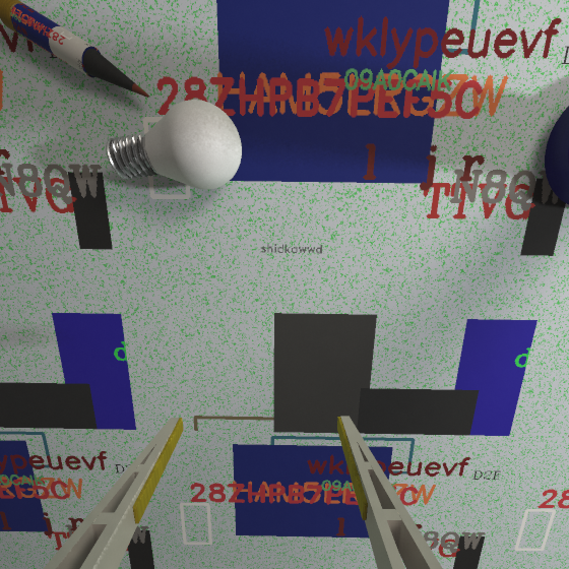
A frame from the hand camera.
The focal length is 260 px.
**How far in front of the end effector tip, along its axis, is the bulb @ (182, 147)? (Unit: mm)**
roughly 58 mm

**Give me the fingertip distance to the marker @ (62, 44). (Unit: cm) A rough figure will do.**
roughly 26 cm

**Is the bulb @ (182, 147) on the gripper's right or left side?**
left

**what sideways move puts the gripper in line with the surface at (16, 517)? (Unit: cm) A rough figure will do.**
28 cm to the left

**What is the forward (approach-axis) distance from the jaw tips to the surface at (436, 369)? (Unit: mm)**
roughly 106 mm

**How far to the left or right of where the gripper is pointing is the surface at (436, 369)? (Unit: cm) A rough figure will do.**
15 cm to the right

